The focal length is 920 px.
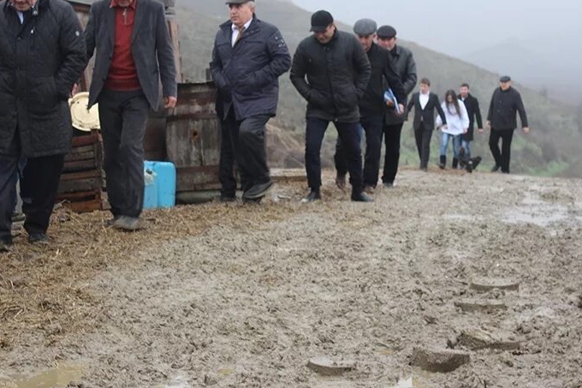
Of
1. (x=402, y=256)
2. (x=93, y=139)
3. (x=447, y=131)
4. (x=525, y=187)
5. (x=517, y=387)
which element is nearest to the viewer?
(x=517, y=387)

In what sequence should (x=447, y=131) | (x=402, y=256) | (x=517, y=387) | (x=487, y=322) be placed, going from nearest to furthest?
1. (x=517, y=387)
2. (x=487, y=322)
3. (x=402, y=256)
4. (x=447, y=131)

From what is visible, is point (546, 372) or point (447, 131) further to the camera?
point (447, 131)

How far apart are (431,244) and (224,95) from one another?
2978mm

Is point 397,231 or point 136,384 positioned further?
point 397,231

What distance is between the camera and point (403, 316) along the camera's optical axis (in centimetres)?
541

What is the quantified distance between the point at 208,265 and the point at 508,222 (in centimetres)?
375

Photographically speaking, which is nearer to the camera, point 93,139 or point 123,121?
point 123,121

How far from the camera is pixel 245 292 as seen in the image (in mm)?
5892

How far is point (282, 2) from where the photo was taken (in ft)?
251

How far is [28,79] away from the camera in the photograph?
6987 millimetres

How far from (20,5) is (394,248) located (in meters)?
3.44

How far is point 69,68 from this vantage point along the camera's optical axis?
7.13 meters

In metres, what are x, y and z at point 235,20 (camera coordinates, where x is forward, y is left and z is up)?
(9.24, 0.55, 1.74)

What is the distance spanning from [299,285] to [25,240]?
2599 millimetres

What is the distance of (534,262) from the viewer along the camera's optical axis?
698 cm

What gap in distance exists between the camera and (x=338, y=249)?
284 inches

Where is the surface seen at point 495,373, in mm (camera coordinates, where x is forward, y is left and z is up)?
(4306, -960, -845)

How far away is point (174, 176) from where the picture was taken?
9942mm

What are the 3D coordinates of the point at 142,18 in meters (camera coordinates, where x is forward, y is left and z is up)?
(7.75, 1.25, 1.48)

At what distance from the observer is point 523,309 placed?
5.56 metres

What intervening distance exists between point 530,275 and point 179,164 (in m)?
4.92

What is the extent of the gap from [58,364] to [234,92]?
5.11 metres
